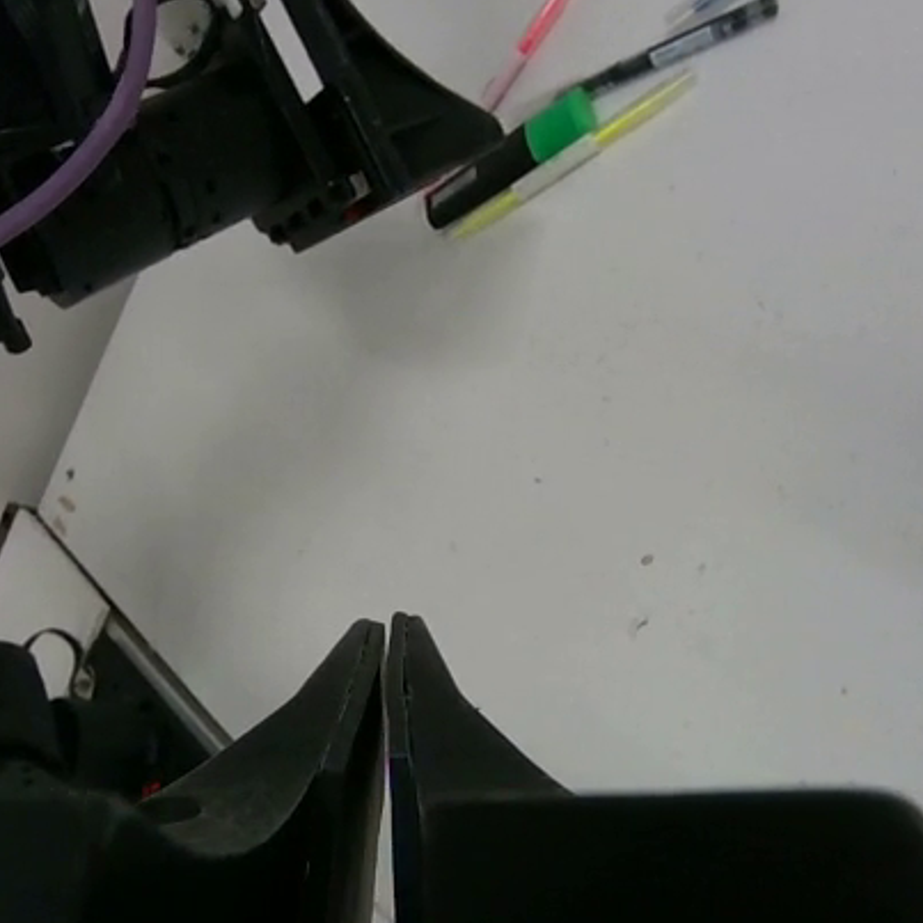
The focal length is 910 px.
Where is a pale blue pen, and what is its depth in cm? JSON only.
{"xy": [699, 3], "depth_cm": 41.9}
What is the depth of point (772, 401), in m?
0.360
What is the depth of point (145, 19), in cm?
29.4
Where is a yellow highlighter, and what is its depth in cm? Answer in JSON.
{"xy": [679, 83], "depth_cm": 41.8}
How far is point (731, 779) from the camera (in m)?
0.338
